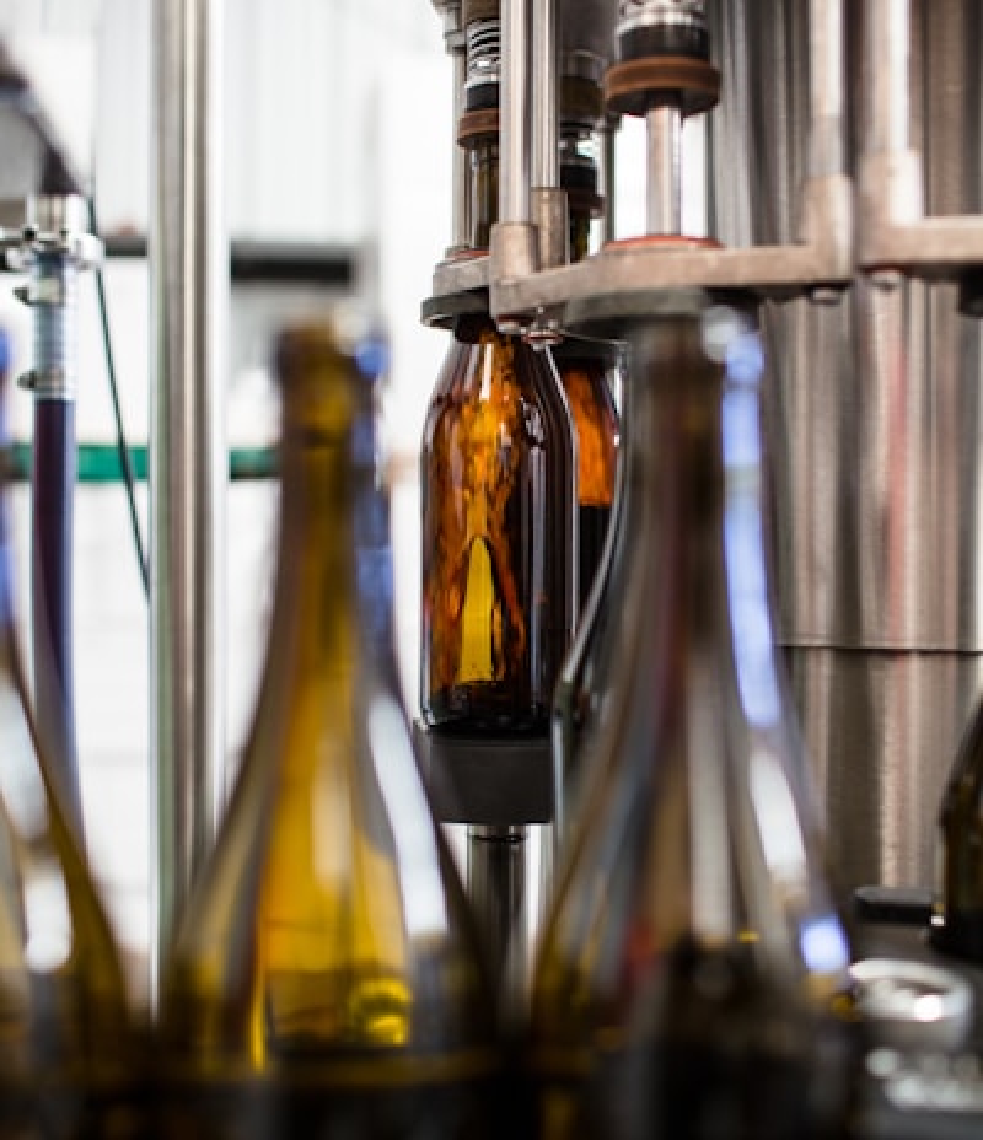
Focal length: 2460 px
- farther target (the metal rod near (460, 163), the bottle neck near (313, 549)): metal rod
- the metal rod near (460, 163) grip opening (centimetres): 0.8
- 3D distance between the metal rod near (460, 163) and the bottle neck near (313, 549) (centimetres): 38.5
